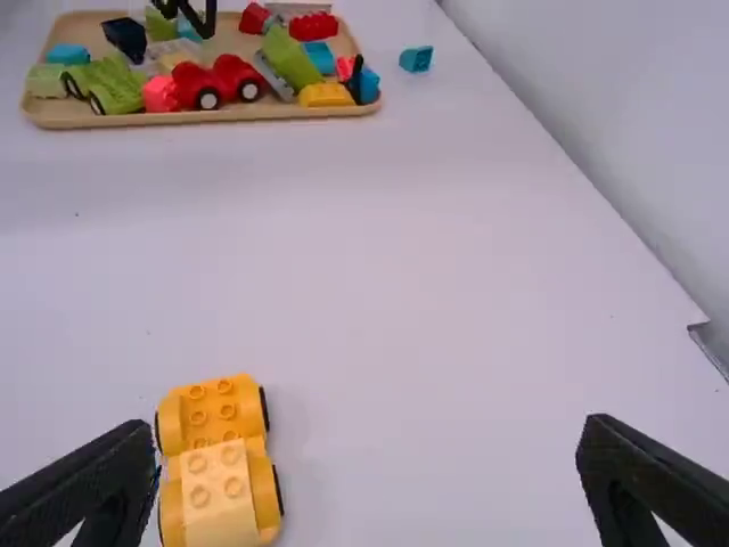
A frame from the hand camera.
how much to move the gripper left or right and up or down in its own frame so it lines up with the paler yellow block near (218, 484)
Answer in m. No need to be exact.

It's 0.07 m left and 0.11 m down in the gripper's frame.

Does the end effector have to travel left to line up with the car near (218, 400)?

Yes

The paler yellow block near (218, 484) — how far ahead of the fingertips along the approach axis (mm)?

Approximately 80 mm.

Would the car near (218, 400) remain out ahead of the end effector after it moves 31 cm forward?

No

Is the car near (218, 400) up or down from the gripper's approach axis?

For pointing at the car near (218, 400), the required vertical shift in the gripper frame is down.

